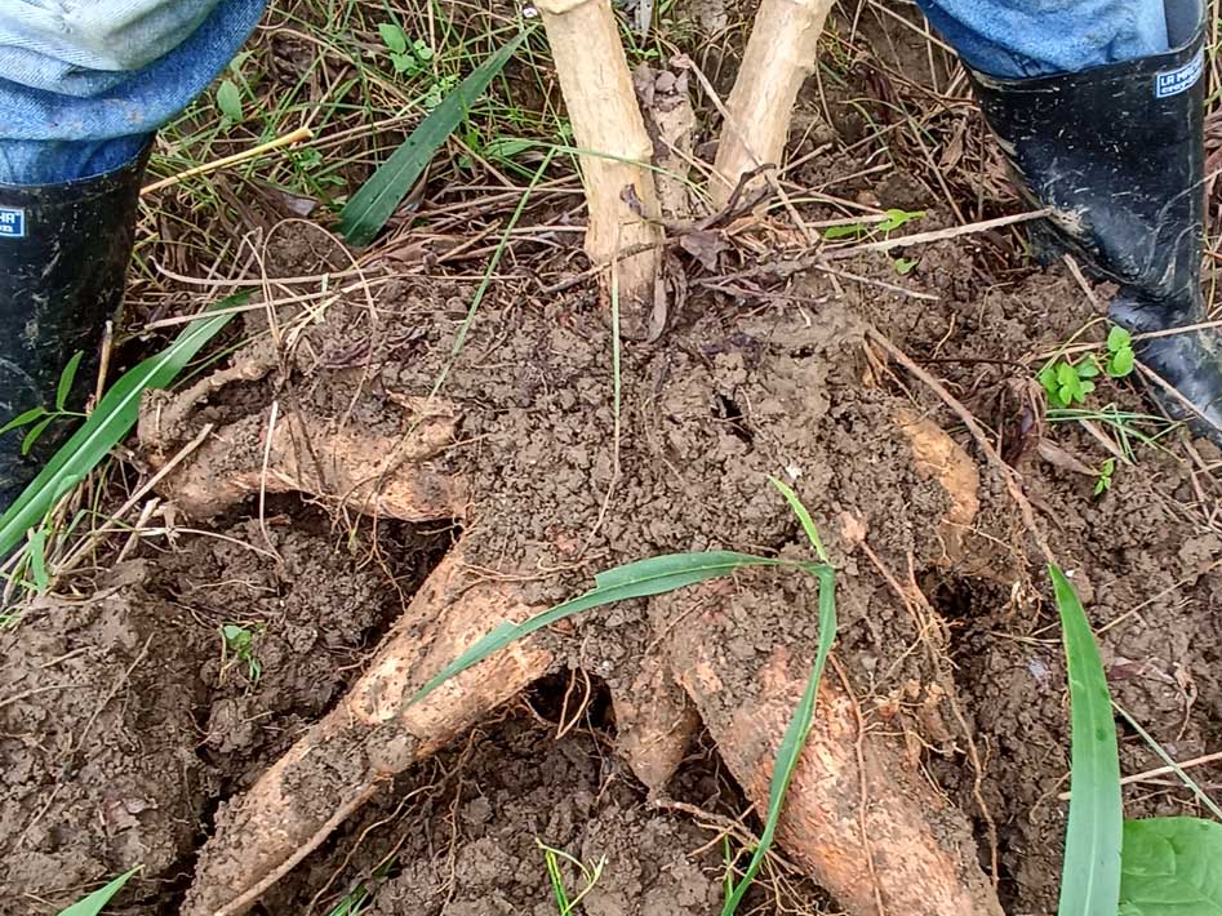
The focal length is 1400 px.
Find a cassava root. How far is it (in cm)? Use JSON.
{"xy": [865, 830], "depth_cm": 74.4}
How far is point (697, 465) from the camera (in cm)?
72.9
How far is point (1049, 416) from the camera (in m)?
0.91
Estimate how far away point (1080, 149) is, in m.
0.91
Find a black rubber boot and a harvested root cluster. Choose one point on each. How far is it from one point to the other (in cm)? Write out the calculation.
Black rubber boot: at (1141, 216), depth ~ 92.9 cm
Harvested root cluster: at (669, 645), depth ~ 75.4 cm
Gap in the image plane ~ 41.6 cm
Depth gap = 92.9 - 75.4 = 17.5 cm
Distance = sqrt(gap in the image plane**2 + depth gap**2) = sqrt(41.6**2 + 17.5**2) = 45.1 cm
